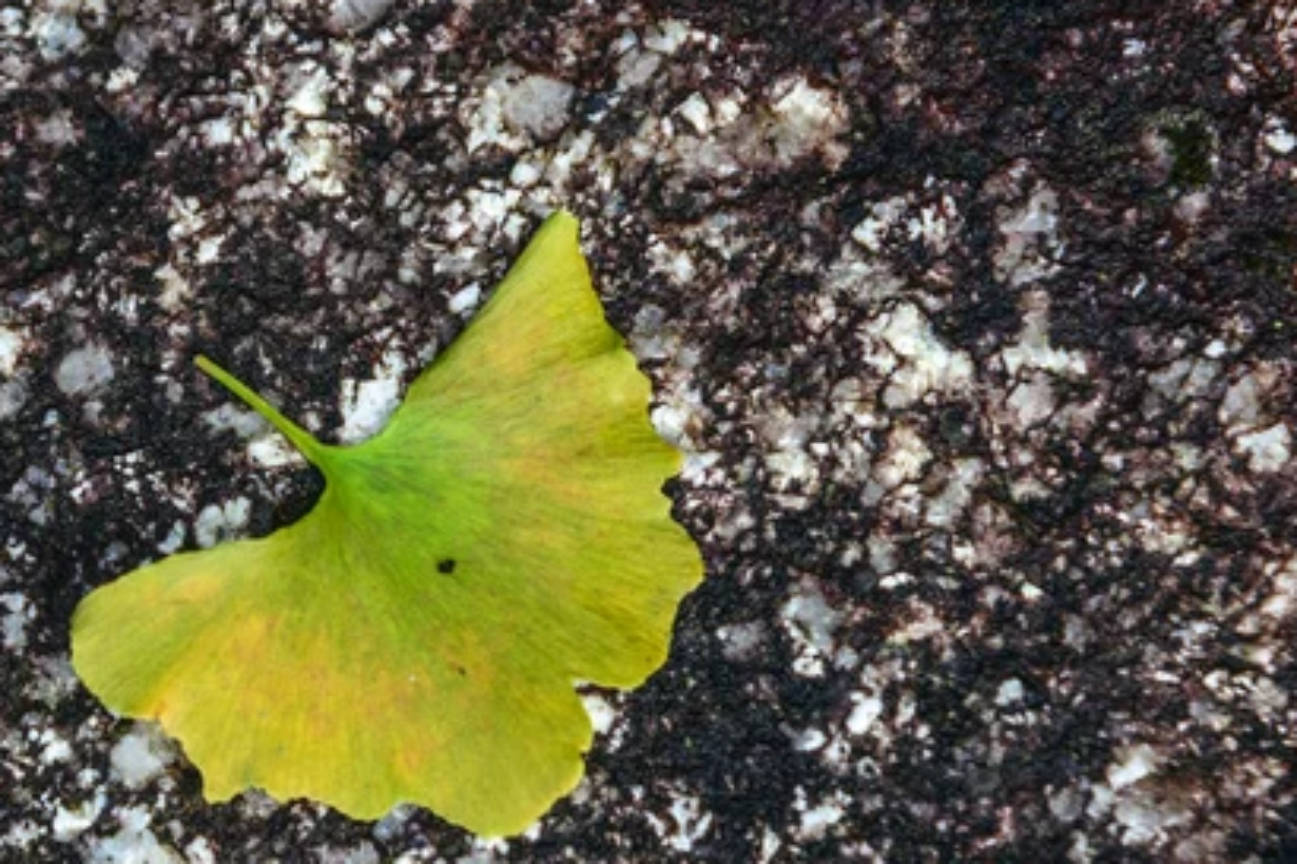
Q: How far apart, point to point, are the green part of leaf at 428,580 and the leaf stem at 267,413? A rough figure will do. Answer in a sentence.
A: My estimate is 0.02 m.
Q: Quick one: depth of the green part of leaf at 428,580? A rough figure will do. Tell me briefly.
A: Depth: 0.21 m.
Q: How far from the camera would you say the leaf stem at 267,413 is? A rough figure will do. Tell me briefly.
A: Maybe 0.21 m.
